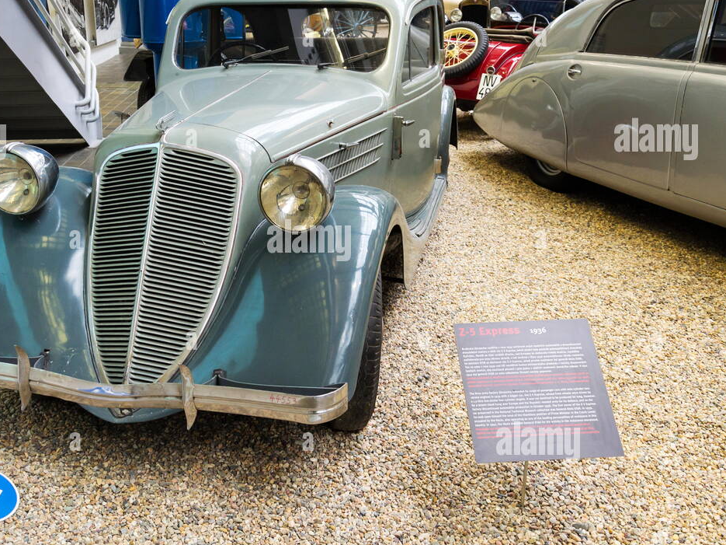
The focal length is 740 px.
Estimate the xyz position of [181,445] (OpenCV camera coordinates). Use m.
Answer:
(-0.70, 0.66, 2.82)

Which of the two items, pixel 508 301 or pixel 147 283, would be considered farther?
pixel 508 301

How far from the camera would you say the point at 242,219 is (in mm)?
2743

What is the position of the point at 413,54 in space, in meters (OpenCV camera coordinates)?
(0.28, -1.21, 4.19)

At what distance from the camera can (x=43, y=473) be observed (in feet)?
8.65

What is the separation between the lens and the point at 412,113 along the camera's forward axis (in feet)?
13.6

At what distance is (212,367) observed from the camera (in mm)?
2518

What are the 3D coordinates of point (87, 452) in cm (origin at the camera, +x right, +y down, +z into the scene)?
(-105, 68, 276)

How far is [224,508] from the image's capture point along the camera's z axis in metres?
2.51

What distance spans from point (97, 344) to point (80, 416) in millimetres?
510

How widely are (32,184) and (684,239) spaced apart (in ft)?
13.3

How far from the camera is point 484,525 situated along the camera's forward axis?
8.22ft

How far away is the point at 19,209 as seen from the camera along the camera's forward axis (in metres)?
2.87

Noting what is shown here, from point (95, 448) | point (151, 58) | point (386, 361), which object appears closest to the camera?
point (95, 448)

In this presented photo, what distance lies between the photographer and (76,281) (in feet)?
8.98

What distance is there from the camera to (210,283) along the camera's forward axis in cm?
266

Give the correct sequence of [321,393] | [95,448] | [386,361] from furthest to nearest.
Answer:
[386,361] > [95,448] > [321,393]

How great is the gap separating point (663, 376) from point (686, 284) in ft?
3.80

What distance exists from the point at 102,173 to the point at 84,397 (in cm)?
100

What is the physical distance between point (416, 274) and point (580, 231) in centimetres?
142

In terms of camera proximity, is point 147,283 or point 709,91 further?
point 709,91

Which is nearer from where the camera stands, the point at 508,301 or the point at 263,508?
the point at 263,508

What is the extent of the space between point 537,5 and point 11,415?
35.8ft
